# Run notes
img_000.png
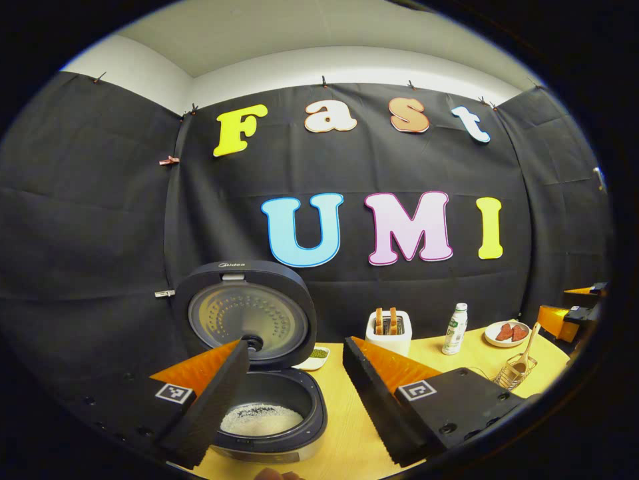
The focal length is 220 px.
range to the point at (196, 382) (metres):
0.069
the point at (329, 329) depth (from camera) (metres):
0.797
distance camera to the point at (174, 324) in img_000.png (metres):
0.764
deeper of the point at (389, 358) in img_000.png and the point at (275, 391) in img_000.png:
point at (275, 391) in img_000.png
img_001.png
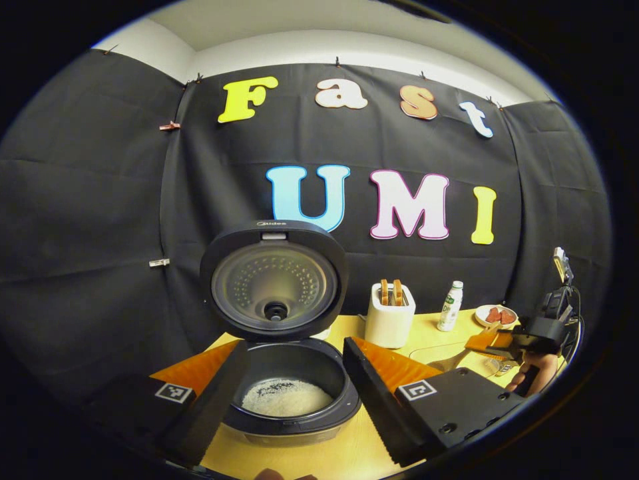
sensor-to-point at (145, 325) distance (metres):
0.592
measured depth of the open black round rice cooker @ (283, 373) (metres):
0.358
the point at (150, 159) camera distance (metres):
0.645
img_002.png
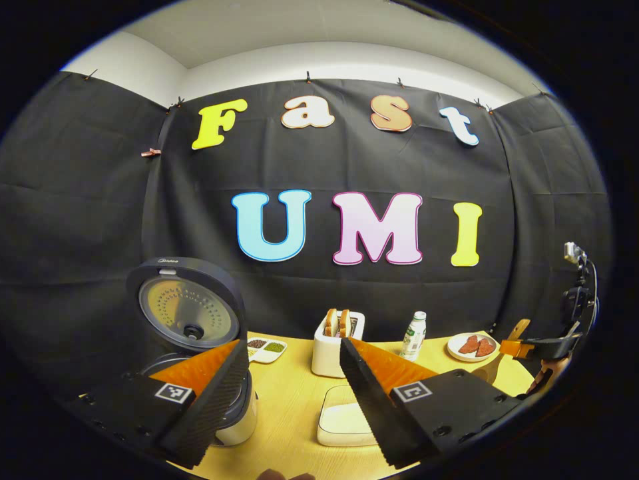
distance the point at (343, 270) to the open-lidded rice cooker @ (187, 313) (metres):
0.593
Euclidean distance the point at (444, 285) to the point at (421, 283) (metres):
0.111
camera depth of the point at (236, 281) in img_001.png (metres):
0.313
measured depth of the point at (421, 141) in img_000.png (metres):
0.780
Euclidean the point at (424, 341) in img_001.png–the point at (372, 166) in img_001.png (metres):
0.760
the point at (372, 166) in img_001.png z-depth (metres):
0.803
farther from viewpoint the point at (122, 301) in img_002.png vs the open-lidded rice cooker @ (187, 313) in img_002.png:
point at (122, 301) in img_002.png
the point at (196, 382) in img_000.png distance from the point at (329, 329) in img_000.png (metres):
0.808
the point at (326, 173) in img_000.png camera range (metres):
0.836
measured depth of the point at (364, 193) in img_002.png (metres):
0.799
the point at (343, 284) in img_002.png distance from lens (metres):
0.809
